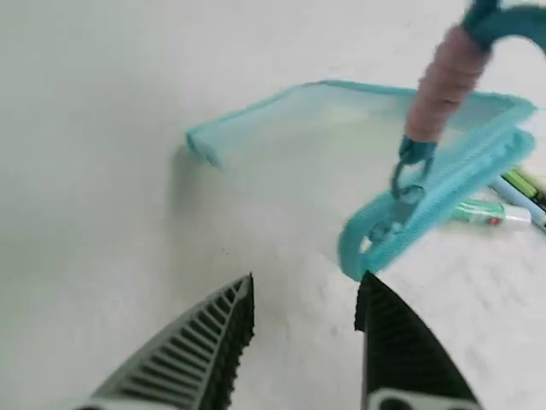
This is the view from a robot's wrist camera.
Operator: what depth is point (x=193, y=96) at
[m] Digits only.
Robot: 0.327
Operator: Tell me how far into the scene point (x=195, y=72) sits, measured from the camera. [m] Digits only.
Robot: 0.334
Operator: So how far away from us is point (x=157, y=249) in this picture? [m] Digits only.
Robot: 0.291
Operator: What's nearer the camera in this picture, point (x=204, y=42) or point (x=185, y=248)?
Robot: point (x=185, y=248)
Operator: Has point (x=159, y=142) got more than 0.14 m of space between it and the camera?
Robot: yes
